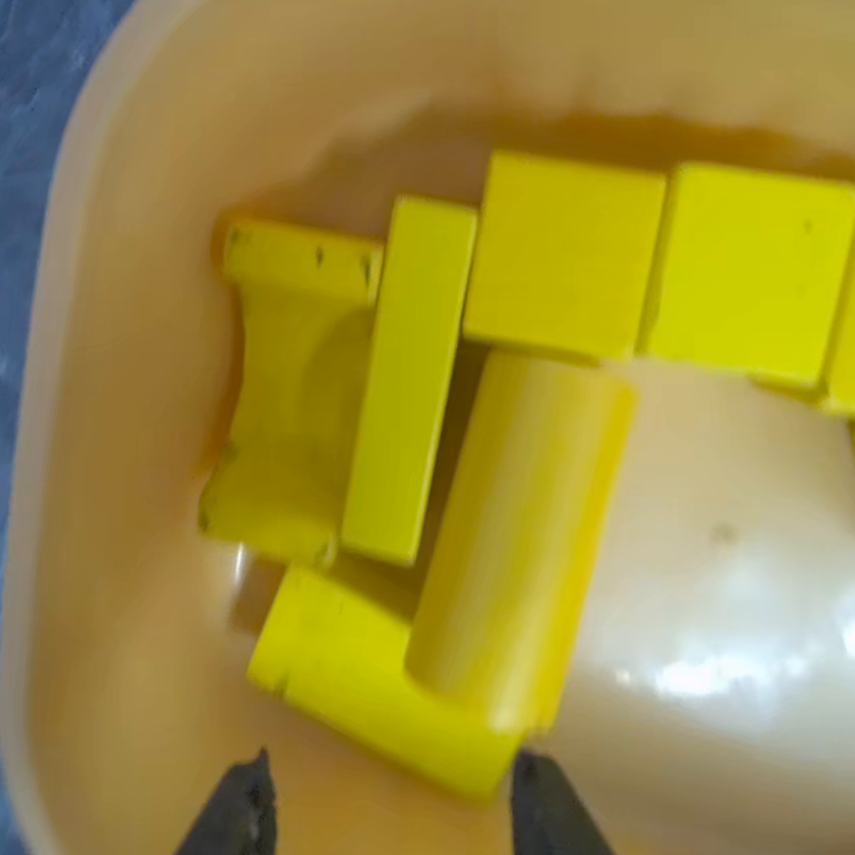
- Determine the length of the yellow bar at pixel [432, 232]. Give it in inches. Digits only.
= 2.4
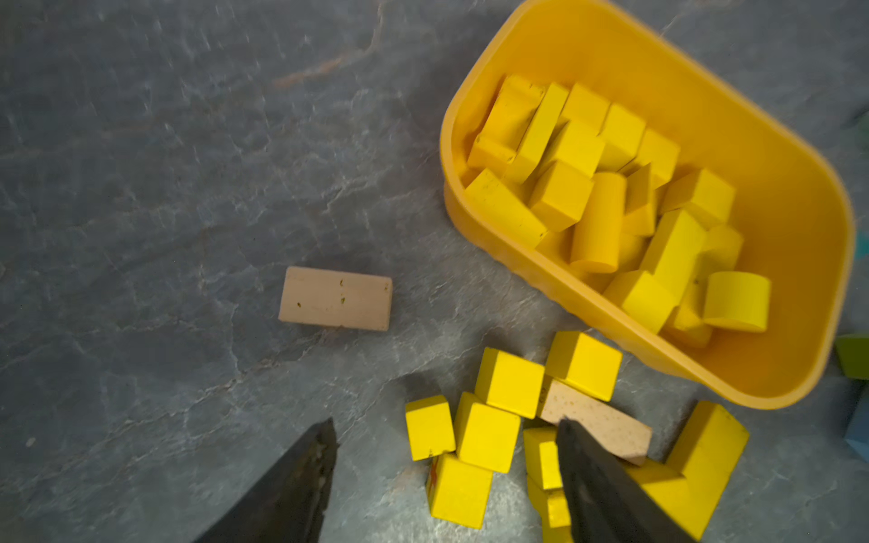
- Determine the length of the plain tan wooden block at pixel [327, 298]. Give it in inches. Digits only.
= 2.4
